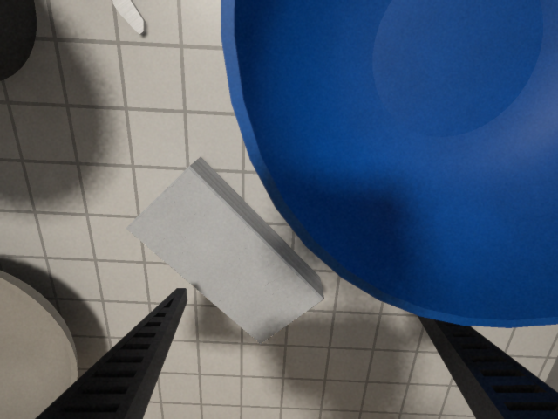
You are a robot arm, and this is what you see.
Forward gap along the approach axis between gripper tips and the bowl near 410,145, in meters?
About 0.025 meters.
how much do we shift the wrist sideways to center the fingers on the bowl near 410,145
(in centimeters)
4.8 centimeters right.
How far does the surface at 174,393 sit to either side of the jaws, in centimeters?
7.3 centimeters left.
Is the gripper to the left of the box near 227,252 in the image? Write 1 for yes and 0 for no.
0
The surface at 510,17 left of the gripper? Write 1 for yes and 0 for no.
0
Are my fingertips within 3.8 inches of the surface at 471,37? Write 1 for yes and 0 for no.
0
